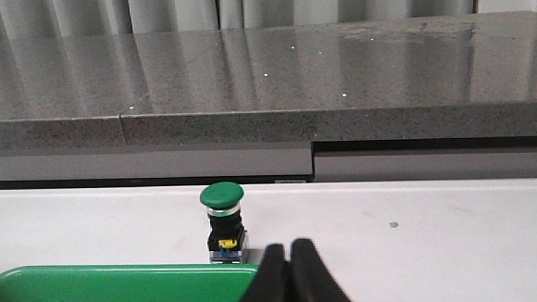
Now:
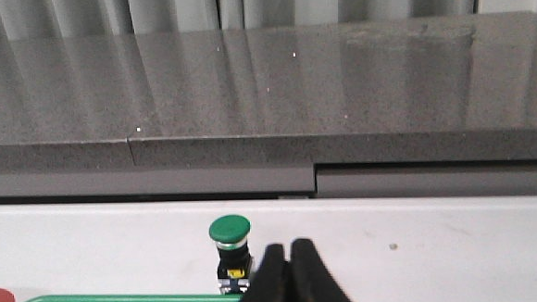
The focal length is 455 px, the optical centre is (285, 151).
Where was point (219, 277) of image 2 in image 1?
[211, 249]
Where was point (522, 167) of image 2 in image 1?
[527, 146]
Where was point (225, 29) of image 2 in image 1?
[224, 28]
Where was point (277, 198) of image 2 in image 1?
[273, 182]
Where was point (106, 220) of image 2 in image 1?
[95, 202]
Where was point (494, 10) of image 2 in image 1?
[494, 10]
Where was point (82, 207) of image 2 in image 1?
[72, 191]
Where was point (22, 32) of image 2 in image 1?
[22, 32]
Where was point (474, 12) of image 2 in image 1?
[473, 12]
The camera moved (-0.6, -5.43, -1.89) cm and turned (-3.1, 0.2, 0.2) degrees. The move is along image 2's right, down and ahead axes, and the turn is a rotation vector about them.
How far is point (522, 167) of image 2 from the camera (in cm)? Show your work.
Match in image 1: (527, 146)
Lens distortion: small
With the camera's turn undone = (527, 146) rotated by (3.1, -0.2, -0.2) degrees = (525, 121)
Disparity in y = 121 - 167 = -46 px
Pixels from centre = 121 - 151 = -30 px
Depth = (focal length * move down - pixels from centre * move ahead) / disparity = (455 * (-5.43) - (-30) * (-1.89)) / (-46) = (-2470.65 - 56.7) / (-46) = -2527.35 / (-46) = 54.9 cm
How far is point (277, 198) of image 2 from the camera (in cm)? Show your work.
Match in image 1: (273, 182)
Lens distortion: small
With the camera's turn undone = (273, 182) rotated by (3.1, -0.2, -0.2) degrees = (272, 157)
Disparity in y = 157 - 198 = -41 px
Pixels from centre = 157 - 151 = 6 px
Depth = (focal length * move down - pixels from centre * move ahead) / disparity = (455 * (-5.43) - 6 * (-1.89)) / (-41) = (-2470.65 - (-11.34)) / (-41) = -2459.31 / (-41) = 60.0 cm
